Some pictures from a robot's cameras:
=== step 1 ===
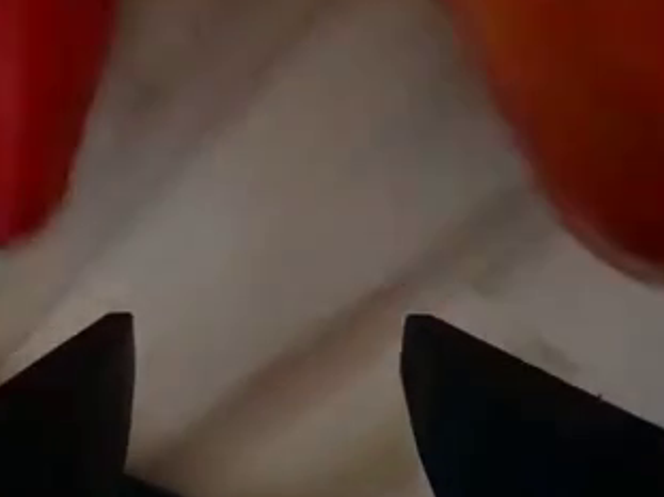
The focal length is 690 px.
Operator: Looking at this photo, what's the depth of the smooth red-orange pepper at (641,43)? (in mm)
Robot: 73
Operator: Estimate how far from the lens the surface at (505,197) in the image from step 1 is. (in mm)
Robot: 149
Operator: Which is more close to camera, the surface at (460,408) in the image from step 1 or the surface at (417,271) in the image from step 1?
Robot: surface at (460,408) in the image from step 1
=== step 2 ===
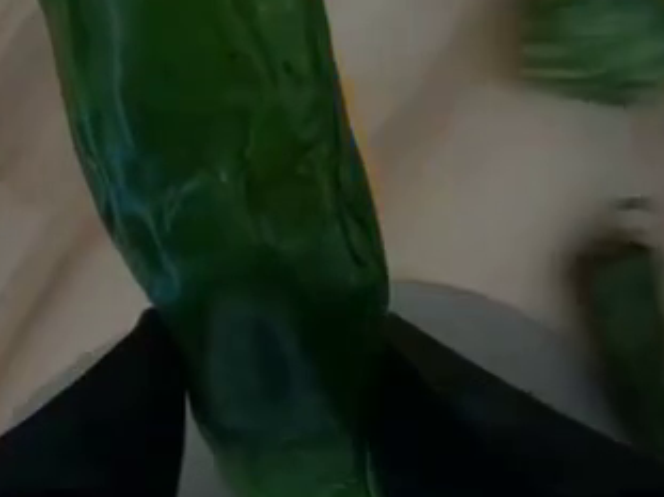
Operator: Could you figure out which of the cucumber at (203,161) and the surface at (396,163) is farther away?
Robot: surface at (396,163)
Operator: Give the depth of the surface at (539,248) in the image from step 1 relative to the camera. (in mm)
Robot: 159
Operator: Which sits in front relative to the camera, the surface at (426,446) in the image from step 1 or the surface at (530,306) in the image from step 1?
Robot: surface at (426,446) in the image from step 1
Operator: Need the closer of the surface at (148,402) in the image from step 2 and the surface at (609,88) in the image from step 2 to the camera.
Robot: surface at (148,402) in the image from step 2
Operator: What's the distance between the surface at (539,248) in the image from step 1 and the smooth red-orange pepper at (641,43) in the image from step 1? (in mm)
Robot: 89
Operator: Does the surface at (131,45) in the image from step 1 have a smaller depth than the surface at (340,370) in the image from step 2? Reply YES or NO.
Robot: NO
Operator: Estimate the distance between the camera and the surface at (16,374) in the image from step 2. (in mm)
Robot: 259
